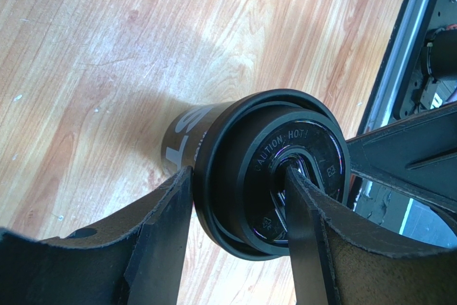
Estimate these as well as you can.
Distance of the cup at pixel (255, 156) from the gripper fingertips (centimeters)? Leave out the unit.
2

